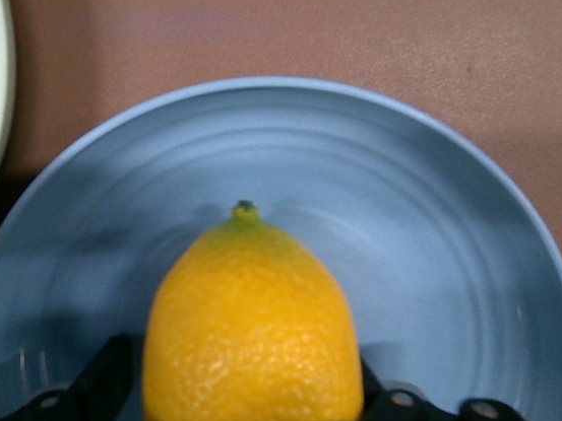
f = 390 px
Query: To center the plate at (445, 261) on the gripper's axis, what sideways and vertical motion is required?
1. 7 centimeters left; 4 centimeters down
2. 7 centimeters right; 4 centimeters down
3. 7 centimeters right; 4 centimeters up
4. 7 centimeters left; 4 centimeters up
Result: 3
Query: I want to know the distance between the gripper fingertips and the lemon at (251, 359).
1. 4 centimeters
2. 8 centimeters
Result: 2
